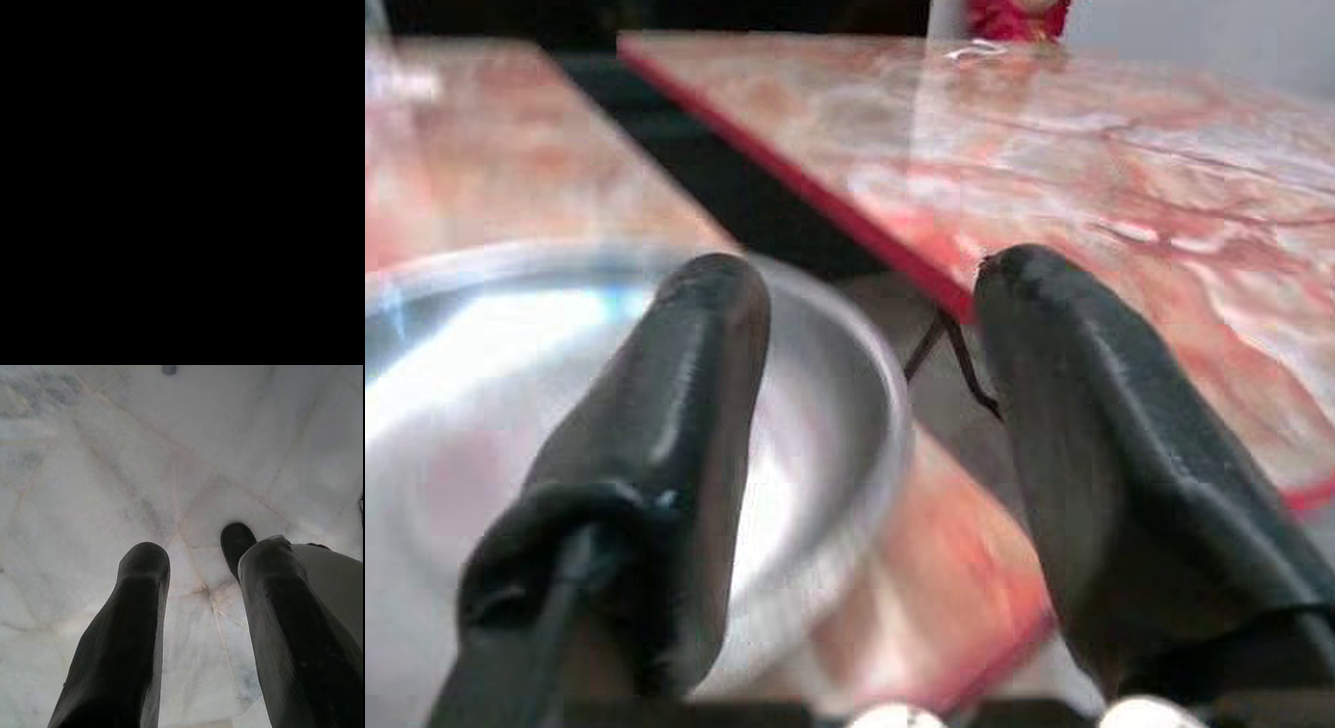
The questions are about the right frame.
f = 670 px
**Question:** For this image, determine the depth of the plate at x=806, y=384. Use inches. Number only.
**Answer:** 8.4

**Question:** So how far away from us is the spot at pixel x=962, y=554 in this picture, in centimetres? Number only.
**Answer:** 18.1

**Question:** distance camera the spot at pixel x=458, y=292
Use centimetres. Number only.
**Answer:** 23.0

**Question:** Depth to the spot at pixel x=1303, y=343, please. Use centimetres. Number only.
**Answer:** 31.4

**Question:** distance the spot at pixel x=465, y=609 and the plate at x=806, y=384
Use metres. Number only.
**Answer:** 0.153

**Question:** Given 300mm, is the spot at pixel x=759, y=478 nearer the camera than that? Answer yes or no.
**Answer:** Yes.

